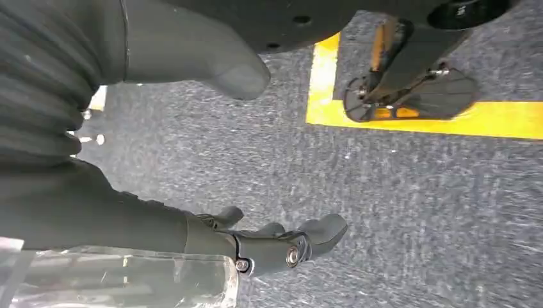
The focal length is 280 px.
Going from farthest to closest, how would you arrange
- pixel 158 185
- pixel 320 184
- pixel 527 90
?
pixel 158 185
pixel 320 184
pixel 527 90

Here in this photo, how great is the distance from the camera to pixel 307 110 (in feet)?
2.400

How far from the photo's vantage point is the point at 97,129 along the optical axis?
1.327m

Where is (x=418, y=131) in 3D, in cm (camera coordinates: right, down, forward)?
(30.8, -5.1, 58.0)

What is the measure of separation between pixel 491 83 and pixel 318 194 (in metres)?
0.422

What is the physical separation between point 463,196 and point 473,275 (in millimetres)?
149

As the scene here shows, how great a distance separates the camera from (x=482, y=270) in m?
0.510

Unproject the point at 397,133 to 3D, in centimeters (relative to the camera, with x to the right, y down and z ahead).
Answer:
(27.5, -5.0, 60.3)

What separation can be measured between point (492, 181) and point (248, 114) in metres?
0.606

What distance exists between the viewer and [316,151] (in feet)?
2.341

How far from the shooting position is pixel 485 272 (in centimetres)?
50.8

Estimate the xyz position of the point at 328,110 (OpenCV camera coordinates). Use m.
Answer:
(0.143, -0.114, 0.698)

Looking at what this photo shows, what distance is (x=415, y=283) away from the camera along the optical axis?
1.884 ft

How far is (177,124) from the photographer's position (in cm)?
101.4

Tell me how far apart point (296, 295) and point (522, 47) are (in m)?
0.728

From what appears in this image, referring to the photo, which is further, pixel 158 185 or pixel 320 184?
pixel 158 185

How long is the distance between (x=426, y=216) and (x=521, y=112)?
0.251 m

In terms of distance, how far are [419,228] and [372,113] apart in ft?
0.863

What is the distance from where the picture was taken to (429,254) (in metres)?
0.560

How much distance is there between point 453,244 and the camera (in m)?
0.537

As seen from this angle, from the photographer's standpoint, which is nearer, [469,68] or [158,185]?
[469,68]

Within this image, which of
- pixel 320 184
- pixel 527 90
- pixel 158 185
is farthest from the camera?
pixel 158 185
